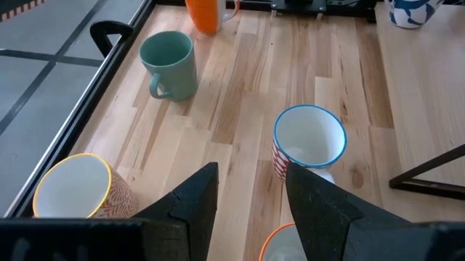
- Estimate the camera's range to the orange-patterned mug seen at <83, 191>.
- about 26.5 cm
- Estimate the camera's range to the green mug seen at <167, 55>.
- about 43.4 cm
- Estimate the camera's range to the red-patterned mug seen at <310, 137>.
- about 31.5 cm
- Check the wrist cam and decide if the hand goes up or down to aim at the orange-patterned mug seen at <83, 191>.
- down
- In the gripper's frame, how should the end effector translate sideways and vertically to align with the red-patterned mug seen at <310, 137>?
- right 9.2 cm, down 5.8 cm
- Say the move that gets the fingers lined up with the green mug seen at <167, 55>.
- left 13.5 cm, up 4.2 cm
